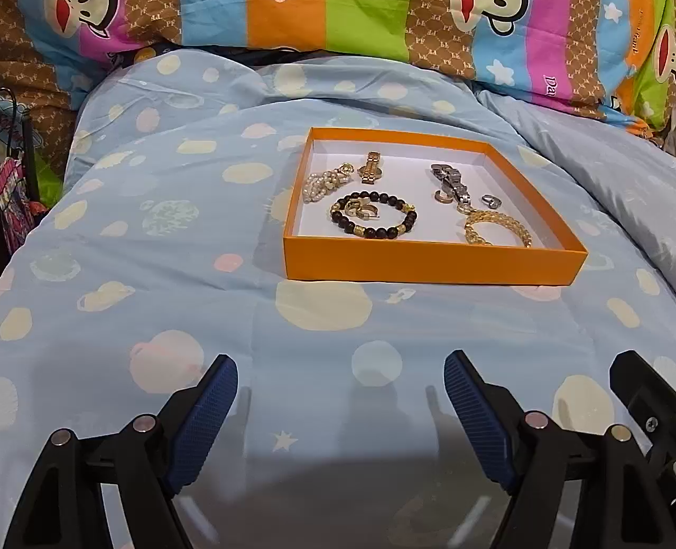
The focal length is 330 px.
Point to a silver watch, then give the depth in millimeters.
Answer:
(450, 181), 286 millimeters

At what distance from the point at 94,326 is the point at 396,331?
0.182 meters

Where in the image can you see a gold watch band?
(370, 168)

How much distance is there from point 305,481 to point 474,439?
0.232 ft

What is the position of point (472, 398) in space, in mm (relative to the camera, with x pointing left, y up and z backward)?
(-40, -37, -87)

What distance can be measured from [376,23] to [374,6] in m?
0.034

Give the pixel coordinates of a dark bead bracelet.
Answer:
[374,216]

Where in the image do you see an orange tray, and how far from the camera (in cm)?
(434, 263), 18.4 cm

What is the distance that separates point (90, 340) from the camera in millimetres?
151

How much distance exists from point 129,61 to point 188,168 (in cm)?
39.3

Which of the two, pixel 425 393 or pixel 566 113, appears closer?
pixel 425 393

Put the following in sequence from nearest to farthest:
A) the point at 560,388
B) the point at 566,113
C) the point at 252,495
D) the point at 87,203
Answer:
the point at 252,495 → the point at 560,388 → the point at 87,203 → the point at 566,113

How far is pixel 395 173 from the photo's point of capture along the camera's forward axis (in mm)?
311

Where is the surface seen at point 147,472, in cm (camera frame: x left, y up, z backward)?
(4.0, -4.2, -5.0)

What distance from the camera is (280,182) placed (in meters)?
0.285

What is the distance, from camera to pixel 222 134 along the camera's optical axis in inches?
14.93

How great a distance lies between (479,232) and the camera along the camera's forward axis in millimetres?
241

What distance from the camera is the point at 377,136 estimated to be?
0.329 m

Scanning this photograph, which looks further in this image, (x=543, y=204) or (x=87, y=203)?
(x=87, y=203)

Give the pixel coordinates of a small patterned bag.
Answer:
[14,189]

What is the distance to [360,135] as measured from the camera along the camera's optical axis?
0.329m

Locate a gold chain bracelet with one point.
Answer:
(497, 230)

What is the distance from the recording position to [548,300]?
0.612 feet
